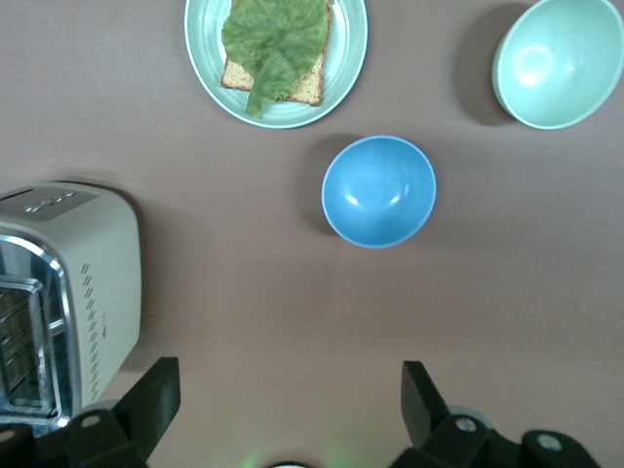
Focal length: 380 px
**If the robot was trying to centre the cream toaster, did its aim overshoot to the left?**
No.

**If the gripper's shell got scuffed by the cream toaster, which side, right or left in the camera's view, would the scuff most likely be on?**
Left.

